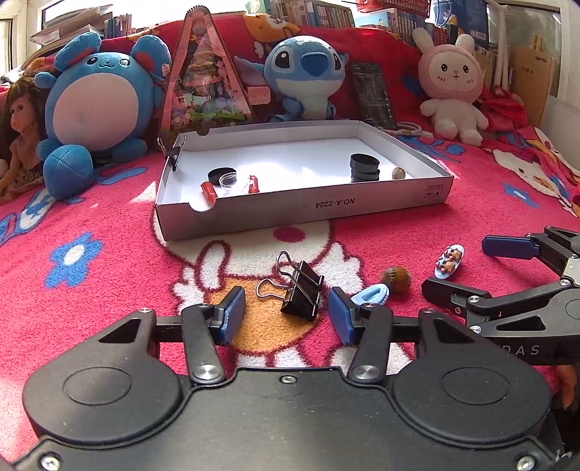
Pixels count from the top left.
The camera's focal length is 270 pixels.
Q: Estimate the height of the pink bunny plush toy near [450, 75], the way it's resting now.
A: I'd say 24.1 cm.
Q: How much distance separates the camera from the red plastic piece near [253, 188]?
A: Roughly 26.1 cm.
